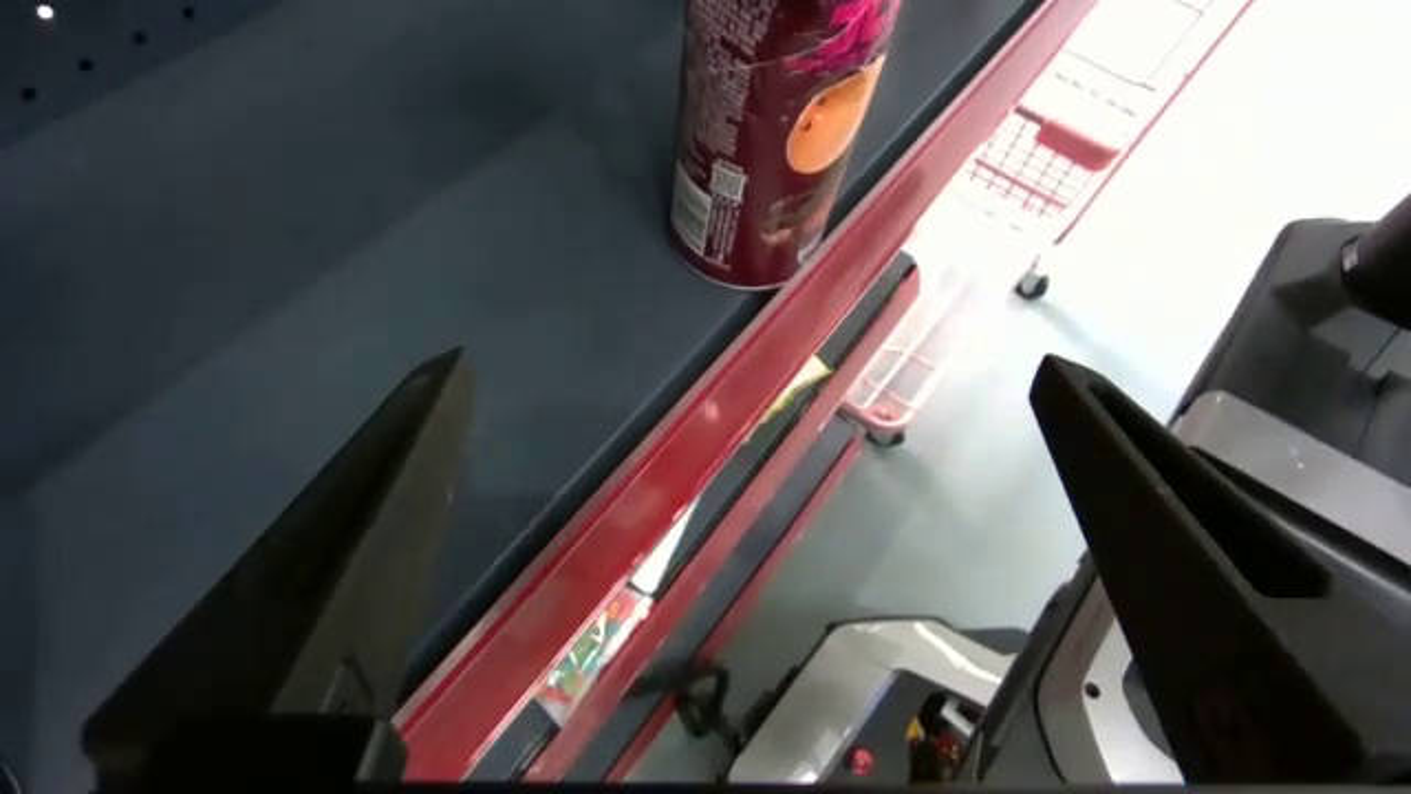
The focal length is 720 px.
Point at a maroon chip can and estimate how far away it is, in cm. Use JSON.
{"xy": [781, 58], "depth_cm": 21.9}
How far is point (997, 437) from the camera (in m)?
1.403
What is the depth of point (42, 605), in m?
0.224
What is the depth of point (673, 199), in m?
0.298
